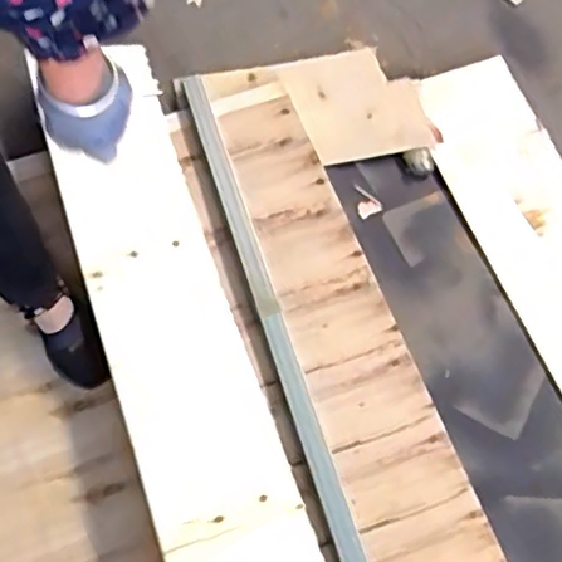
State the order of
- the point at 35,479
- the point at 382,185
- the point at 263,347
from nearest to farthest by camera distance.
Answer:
the point at 35,479 → the point at 263,347 → the point at 382,185

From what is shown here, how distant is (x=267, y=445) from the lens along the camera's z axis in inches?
44.97

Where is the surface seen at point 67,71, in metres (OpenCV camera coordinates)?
(-0.176, -0.173, 0.567)

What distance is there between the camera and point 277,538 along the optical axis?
3.557 ft

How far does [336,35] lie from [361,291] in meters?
0.539

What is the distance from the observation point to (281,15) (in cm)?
143.5

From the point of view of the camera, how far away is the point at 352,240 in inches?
50.77

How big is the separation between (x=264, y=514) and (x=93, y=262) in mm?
459

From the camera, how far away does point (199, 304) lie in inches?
46.85

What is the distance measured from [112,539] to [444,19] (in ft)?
3.739

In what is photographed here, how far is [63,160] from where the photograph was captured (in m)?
1.175

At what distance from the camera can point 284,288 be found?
1.235 meters

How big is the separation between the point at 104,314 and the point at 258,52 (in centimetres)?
63.3

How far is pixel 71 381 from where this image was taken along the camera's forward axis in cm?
113.0

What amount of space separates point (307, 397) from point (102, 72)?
71.8 centimetres

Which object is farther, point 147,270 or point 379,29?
point 379,29

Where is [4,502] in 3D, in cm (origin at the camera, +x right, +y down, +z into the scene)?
(-42.6, 34.0, 108.4)

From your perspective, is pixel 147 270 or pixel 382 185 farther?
pixel 382 185

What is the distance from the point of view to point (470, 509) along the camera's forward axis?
119.0cm

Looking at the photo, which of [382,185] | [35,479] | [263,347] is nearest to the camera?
[35,479]

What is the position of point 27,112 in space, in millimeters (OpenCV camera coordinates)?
(-432, -288, 1167)

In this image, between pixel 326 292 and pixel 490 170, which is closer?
pixel 326 292

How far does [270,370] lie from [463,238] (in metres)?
0.430
